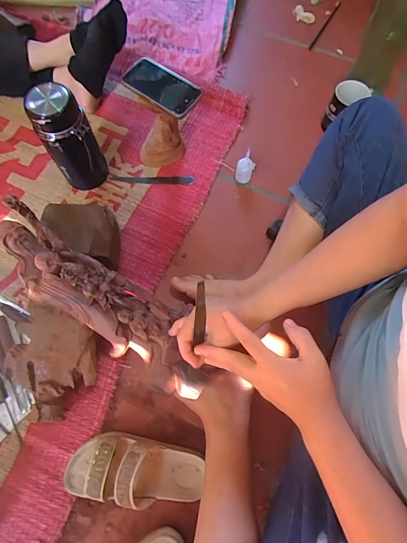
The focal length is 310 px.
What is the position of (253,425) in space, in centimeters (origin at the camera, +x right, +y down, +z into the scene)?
(8.8, 27.4, 56.2)

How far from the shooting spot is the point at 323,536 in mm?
333

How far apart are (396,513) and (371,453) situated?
4.6 cm

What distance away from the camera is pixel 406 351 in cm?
22.6

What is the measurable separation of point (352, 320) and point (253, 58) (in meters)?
0.810

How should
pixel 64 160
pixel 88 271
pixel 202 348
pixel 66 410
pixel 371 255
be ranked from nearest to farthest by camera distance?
pixel 371 255, pixel 202 348, pixel 88 271, pixel 66 410, pixel 64 160

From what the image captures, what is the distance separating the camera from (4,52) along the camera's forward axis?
669 millimetres

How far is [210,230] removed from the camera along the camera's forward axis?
68.6cm

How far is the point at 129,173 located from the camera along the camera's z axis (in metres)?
0.723

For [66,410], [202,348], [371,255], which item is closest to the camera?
[371,255]

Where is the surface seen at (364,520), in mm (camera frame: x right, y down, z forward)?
(143, 222, 282)

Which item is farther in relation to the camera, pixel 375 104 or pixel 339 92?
pixel 339 92

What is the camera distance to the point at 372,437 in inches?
12.16

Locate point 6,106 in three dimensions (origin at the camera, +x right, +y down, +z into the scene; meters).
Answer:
(-0.492, -0.413, 0.773)

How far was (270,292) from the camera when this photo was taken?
38.8cm

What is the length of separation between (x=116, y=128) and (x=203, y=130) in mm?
212

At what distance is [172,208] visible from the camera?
695 mm

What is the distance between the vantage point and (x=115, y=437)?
524 millimetres

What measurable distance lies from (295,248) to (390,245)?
0.202 metres

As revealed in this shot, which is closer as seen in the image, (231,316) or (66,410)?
(231,316)

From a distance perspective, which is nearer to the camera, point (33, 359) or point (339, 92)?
point (33, 359)

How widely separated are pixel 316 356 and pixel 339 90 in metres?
0.648

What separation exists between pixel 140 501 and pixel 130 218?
0.511 meters
